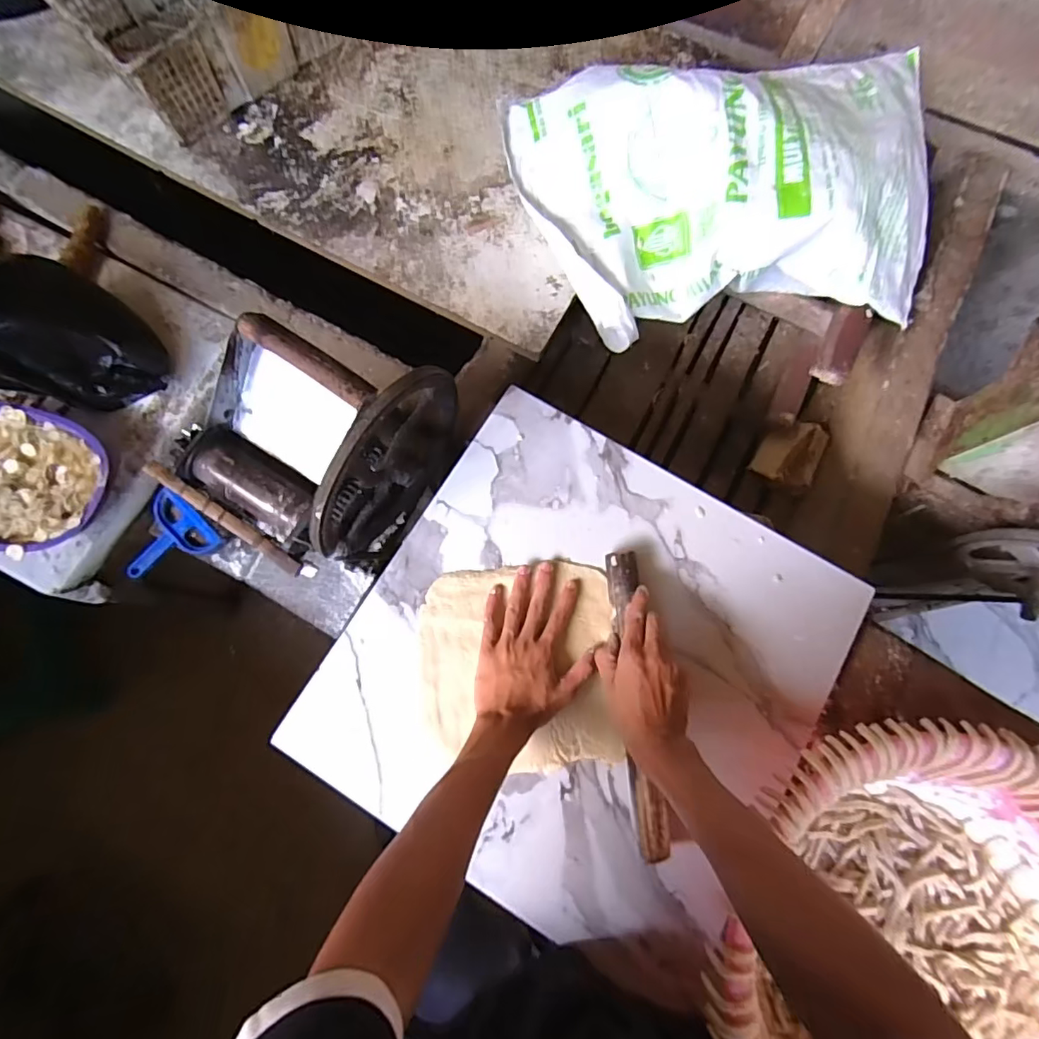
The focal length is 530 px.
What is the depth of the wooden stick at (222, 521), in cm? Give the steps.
Edges: (145, 464), (312, 577)
True span: about 24.0 cm
Span in pixels = sqrt((312 - 145)^2 + (577 - 464)^2) = 202 px
Distance = focal length * true span / span in pixels = 530 * 24.0 / 202 = 63.0 cm
